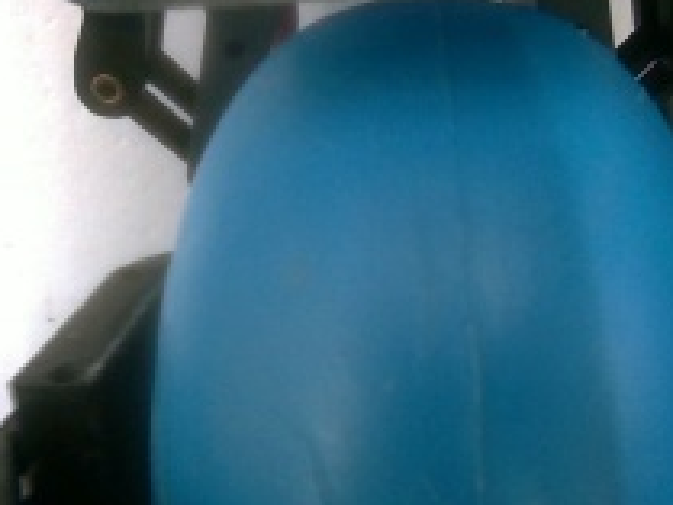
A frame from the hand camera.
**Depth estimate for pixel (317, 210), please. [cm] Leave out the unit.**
6.8

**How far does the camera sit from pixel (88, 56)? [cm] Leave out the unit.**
11.5

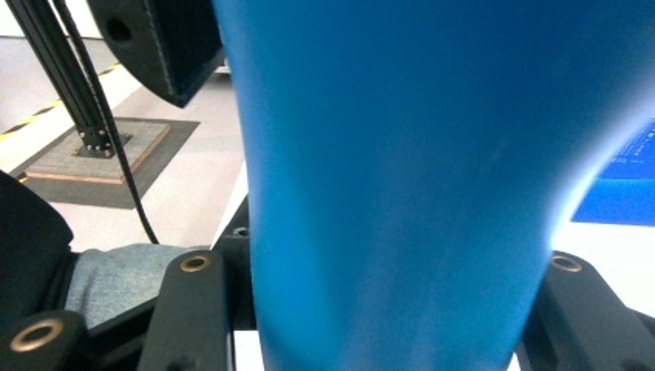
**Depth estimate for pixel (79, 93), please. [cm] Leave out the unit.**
132.1

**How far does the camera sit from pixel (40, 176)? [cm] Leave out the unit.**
130.8

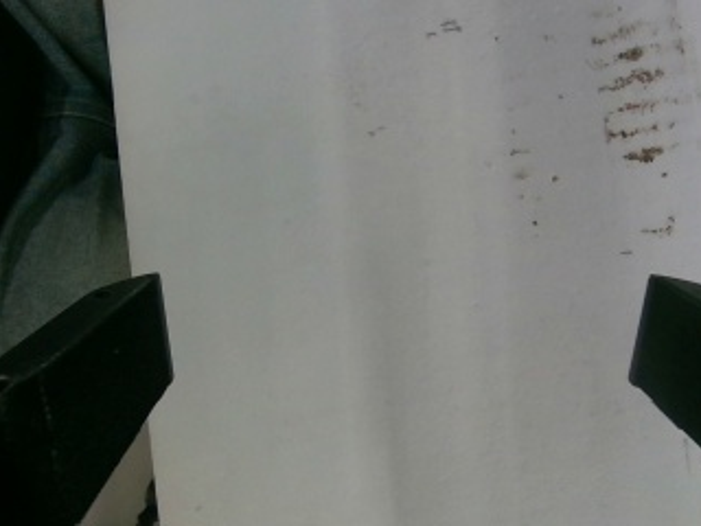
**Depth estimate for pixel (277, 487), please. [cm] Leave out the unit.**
21.8

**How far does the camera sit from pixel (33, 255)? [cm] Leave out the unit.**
31.5

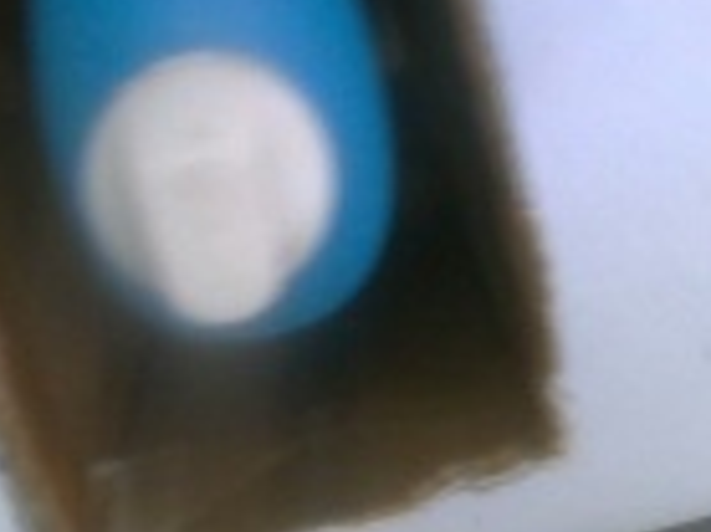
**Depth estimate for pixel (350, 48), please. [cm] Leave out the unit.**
17.0

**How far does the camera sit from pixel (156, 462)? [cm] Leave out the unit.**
22.0

